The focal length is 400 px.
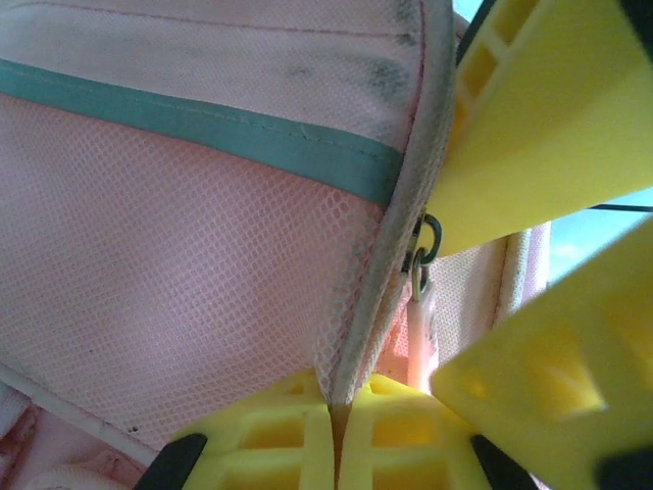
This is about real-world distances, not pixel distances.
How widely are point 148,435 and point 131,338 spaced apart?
0.028 meters

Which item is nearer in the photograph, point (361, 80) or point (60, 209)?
point (361, 80)

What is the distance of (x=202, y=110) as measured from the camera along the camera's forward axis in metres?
0.096

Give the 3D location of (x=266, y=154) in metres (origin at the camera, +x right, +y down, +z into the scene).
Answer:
(-0.012, -0.020, 0.087)

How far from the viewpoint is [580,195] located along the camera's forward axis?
9.1 cm

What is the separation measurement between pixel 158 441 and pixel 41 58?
0.118 meters

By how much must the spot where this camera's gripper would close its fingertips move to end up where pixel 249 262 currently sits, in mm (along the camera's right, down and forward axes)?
(-19, -30, 4)

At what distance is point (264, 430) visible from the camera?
0.072 meters

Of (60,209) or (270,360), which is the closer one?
(270,360)

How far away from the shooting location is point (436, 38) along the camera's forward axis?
0.238 ft

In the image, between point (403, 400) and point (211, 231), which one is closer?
point (403, 400)

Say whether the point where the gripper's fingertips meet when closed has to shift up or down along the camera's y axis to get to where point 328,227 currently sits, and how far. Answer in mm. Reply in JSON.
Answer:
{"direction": "up", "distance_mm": 38}

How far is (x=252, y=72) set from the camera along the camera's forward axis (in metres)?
0.092

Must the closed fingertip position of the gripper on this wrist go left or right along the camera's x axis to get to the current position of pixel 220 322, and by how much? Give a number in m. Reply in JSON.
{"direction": "left", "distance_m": 0.027}

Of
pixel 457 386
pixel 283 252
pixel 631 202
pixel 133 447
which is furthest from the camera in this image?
pixel 631 202

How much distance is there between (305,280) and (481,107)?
47 millimetres

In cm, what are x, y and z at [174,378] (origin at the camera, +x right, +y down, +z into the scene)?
(-4.0, 3.5, 10.7)

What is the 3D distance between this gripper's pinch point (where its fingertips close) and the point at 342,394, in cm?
1.9

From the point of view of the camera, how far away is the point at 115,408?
0.117m

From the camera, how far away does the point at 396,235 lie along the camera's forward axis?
0.237 ft

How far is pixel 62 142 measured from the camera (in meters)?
0.118

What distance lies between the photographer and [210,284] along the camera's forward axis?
10.3 cm

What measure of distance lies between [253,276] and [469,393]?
0.055 meters

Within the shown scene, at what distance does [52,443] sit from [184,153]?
10.9 cm

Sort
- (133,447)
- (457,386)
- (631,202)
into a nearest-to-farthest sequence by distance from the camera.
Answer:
(457,386)
(133,447)
(631,202)

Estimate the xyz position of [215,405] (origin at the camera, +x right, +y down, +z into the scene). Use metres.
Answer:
(-0.028, 0.041, 0.103)

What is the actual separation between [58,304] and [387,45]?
0.380ft
